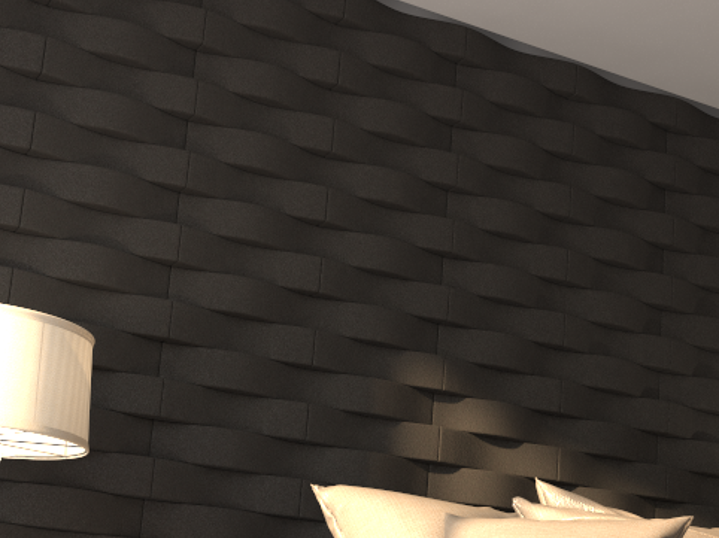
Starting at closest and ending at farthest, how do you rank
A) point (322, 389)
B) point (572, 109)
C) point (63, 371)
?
point (63, 371) → point (322, 389) → point (572, 109)

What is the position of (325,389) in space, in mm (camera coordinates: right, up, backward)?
(-89, -322, -3472)

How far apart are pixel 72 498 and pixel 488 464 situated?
1.20 m

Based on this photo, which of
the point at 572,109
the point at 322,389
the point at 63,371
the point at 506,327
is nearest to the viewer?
the point at 63,371

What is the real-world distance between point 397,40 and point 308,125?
1.32 ft

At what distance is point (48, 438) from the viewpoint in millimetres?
2719

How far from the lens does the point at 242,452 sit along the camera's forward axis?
10.8 feet

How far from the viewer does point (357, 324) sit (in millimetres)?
3536

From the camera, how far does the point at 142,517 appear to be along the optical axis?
3.18 m

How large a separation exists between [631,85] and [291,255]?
4.75ft

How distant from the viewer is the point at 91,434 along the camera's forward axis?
3.12 m

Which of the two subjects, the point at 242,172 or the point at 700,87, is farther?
the point at 700,87

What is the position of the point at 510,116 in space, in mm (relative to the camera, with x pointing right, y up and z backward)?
(455, 453, -3971)

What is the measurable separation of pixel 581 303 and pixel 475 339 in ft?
1.35

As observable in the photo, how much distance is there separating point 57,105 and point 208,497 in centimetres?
104

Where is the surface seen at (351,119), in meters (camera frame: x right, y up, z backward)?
(-0.02, 0.41, -3.69)

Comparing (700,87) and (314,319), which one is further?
(700,87)

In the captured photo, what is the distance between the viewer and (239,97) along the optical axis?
3537 mm

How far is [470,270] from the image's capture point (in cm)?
377

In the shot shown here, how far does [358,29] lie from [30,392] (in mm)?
1763

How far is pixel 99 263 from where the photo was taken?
10.6 feet

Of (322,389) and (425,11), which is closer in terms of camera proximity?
(322,389)

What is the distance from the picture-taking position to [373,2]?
12.5 ft
